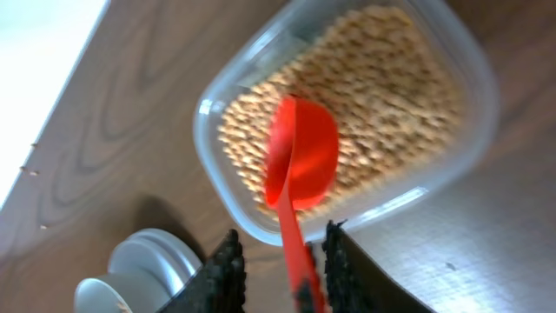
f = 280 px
Input: For alignment with the red spoon near [304, 148], would you move the gripper left or right? Return JSON.
Output: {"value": "right"}
Input: I'd like the distance from the camera to the red spoon near [304, 148]. I need it in inches. Round it. Return JSON.
Output: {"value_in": 6}
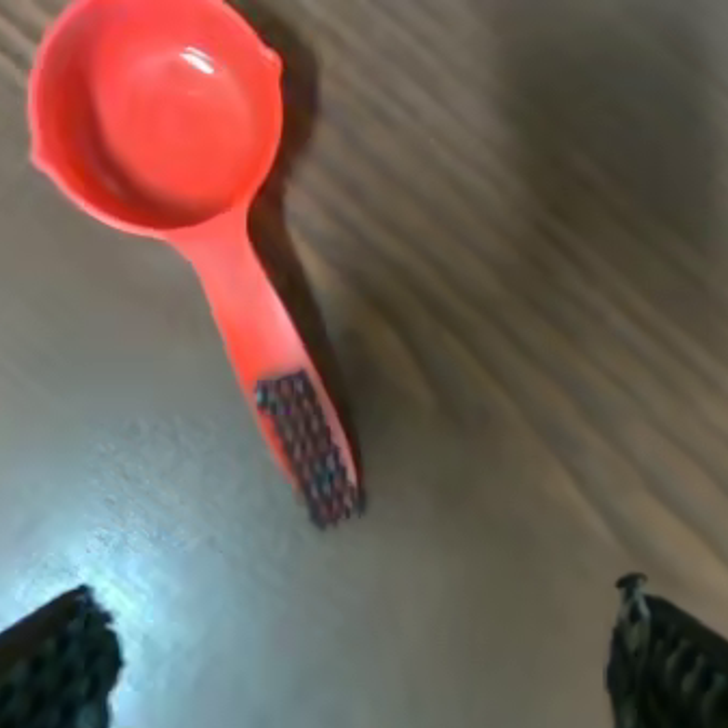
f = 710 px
Input: For alignment with the handle near [258, 327], would you move the gripper left or right? Return JSON.
Output: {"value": "left"}
Input: I'd like the distance from the camera to the red scoop near [227, 255]. I need it in inches. Round it. Return JSON.
Output: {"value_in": 7}
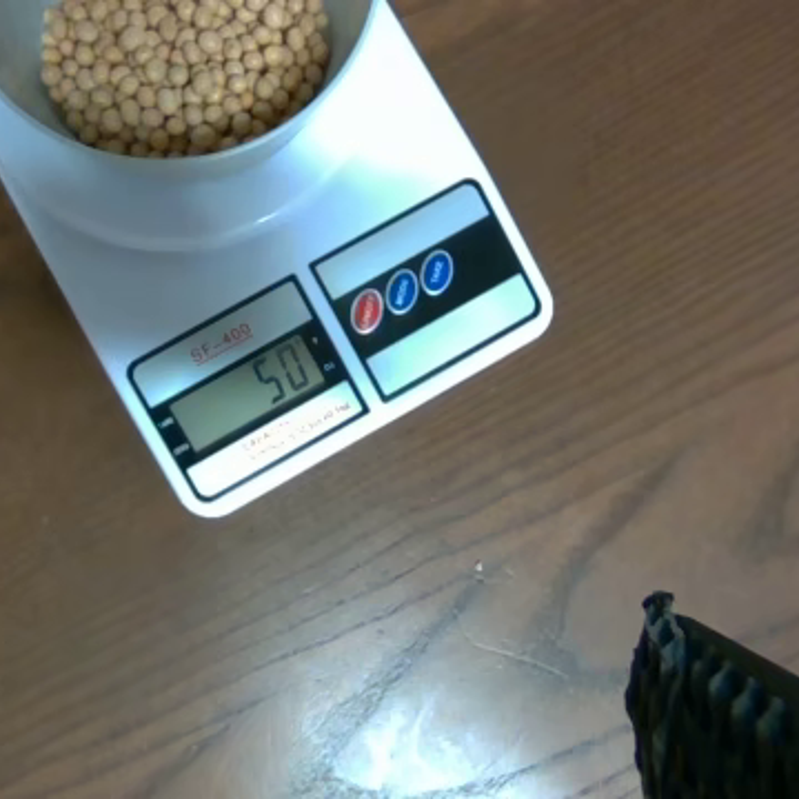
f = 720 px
Input: For alignment with the bowl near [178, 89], would you move the gripper left or right? Return JSON.
Output: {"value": "left"}
Input: I'd like the distance from the camera to the display. I need it in inches. Round it. Return JSON.
Output: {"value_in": 10}
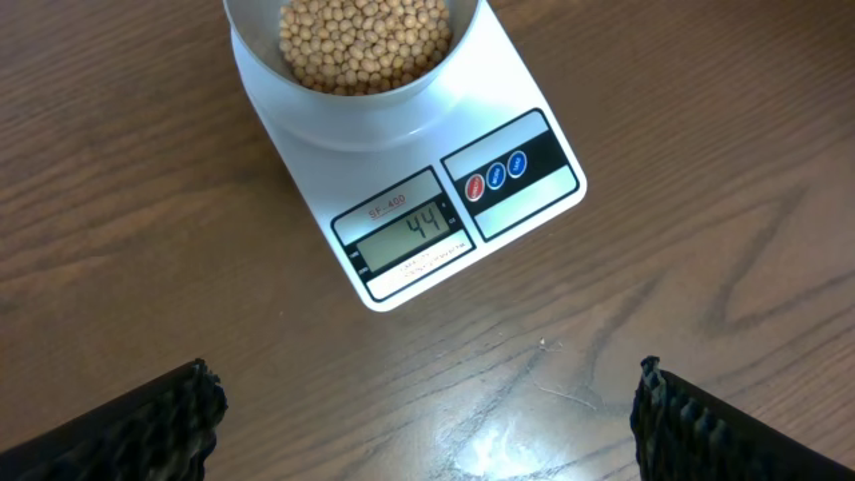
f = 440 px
Input: For alignment with the scale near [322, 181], would you move the gripper left or right? Return JSON.
Output: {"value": "left"}
Input: I'd like the distance from the camera to the scale. I need it in inches. Round it. Return JSON.
Output: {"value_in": 10}
